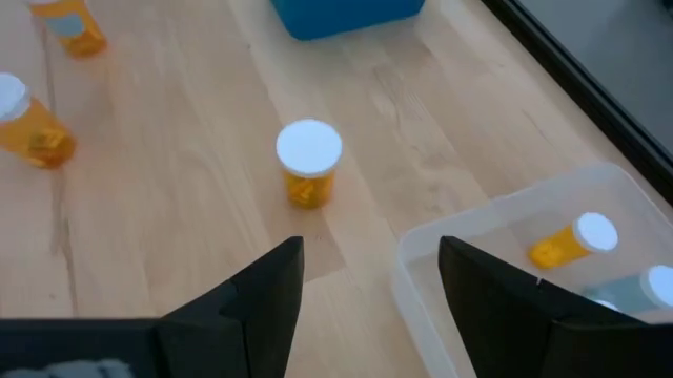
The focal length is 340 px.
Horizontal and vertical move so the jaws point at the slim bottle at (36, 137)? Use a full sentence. Before approaching the slim bottle at (36, 137), the arm must first move 9.5 inches left and 0.2 inches up.
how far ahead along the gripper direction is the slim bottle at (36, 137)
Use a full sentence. Only counting the approach direction, the slim bottle at (36, 137) is forward of the fingertip plane by 6.2 inches.
